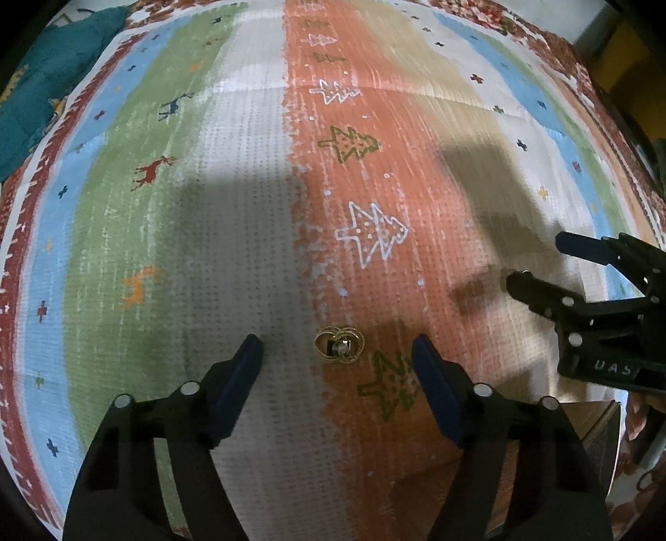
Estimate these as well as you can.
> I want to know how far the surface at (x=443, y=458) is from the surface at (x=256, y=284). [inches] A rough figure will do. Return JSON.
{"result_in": 6}
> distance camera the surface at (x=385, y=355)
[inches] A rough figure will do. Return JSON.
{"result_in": 5}
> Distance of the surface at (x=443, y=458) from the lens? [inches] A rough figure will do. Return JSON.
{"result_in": 4}
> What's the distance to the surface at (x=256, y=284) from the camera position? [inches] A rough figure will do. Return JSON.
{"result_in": 5}
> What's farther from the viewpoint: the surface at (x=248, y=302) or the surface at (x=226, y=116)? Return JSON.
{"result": "surface at (x=226, y=116)"}
